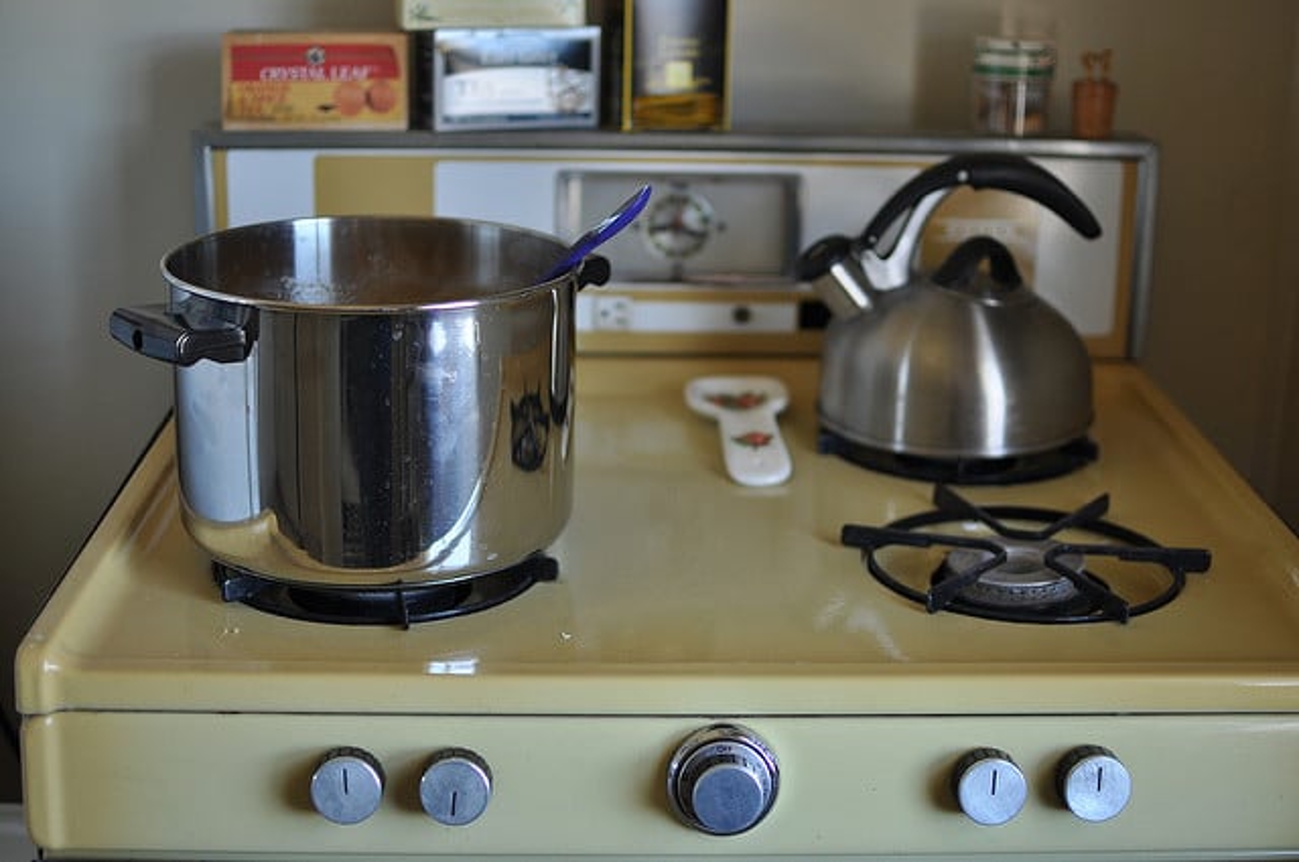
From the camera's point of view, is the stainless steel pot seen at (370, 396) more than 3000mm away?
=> No.
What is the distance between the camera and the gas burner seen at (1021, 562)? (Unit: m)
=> 1.846m.
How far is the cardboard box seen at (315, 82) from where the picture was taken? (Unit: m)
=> 2.185m.
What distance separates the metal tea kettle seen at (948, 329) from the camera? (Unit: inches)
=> 79.5in.
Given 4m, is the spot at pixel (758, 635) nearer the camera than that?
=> Yes.
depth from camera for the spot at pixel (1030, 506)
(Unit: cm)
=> 199.1cm.
